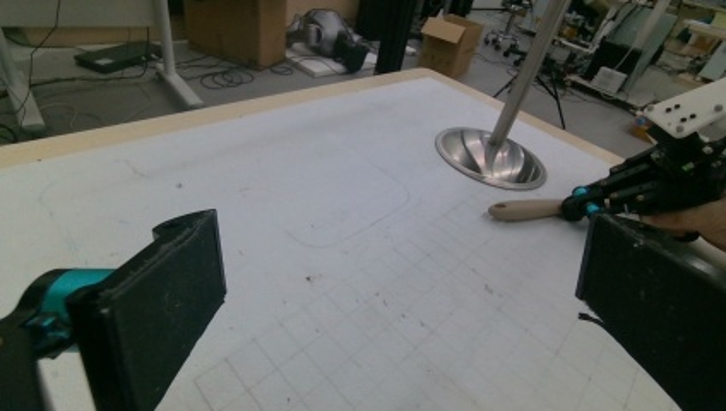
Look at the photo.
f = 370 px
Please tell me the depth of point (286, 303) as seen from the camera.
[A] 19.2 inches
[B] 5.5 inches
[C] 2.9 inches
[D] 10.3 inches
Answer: [D]
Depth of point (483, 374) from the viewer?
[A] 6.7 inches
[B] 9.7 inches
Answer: [B]
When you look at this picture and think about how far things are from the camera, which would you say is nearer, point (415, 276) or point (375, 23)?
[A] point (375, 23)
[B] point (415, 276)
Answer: [B]
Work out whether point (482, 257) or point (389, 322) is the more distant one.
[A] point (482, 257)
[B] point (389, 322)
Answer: [A]
